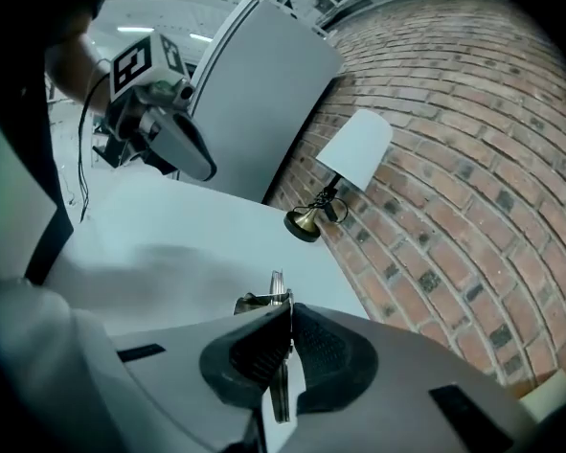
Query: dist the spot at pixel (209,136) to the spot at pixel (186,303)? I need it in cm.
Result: 69.2 centimetres
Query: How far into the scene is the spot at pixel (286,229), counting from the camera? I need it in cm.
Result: 43.2 centimetres
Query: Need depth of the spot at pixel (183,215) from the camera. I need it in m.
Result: 0.286 metres
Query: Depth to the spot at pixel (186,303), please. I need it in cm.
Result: 16.7 centimetres
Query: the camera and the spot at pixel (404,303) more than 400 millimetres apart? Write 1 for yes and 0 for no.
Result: 0
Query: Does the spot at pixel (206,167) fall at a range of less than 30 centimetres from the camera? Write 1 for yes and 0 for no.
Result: 1
